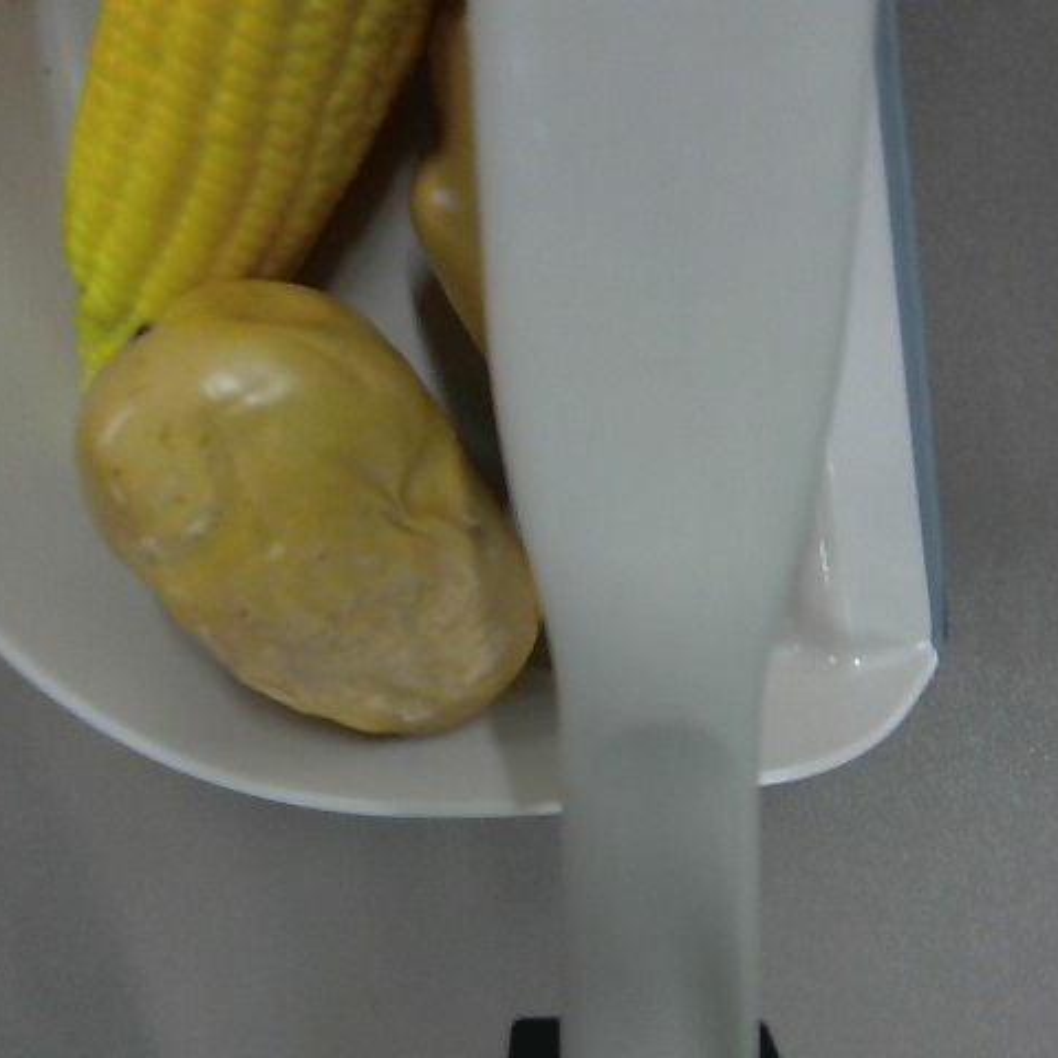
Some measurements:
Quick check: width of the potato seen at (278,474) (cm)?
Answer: 5.3 centimeters
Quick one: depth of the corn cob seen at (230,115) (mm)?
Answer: 151 millimeters
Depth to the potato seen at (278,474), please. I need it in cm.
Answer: 15.0 centimeters
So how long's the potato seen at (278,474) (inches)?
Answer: 3.2 inches
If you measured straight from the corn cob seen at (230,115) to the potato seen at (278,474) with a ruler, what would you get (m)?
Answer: 0.054 meters
